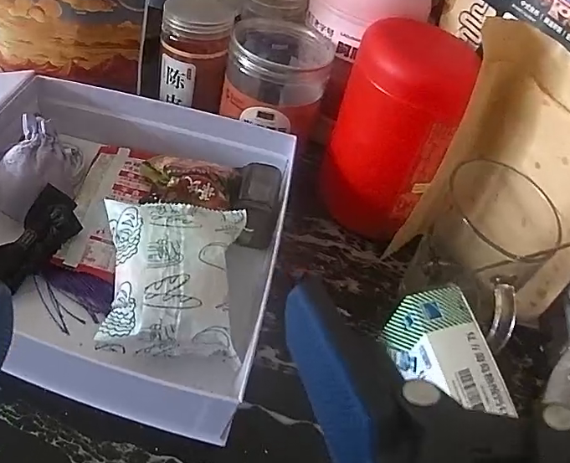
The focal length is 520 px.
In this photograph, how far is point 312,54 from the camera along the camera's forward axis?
39.0 centimetres

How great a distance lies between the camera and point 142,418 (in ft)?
0.899

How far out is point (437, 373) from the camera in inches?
10.67

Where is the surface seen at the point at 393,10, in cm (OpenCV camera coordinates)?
(9.6, -17.1, 38.4)

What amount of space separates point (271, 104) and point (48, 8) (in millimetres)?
195

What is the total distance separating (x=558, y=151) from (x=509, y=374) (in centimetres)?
16.7

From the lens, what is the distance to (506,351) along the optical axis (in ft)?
1.247

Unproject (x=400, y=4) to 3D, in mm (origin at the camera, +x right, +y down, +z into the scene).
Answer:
(102, -177, 385)

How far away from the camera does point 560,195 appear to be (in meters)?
0.321

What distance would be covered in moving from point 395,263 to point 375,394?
0.337 m

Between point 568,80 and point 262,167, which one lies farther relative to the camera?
point 262,167

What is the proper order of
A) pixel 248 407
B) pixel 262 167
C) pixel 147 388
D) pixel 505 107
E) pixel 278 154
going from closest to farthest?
pixel 147 388 < pixel 248 407 < pixel 505 107 < pixel 262 167 < pixel 278 154

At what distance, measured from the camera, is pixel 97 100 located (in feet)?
1.289

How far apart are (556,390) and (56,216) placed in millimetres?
333

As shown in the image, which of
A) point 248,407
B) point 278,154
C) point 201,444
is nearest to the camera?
point 201,444

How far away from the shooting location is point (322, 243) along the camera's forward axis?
16.22 inches

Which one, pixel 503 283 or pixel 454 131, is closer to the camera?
pixel 503 283

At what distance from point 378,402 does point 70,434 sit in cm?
23.8

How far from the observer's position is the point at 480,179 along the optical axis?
1.152ft

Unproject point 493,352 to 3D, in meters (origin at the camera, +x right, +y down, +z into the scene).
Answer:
(0.128, 0.075, 0.288)

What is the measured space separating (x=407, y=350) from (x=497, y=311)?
0.059m

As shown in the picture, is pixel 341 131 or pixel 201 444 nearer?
pixel 201 444

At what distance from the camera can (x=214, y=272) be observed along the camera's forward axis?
29.0 centimetres
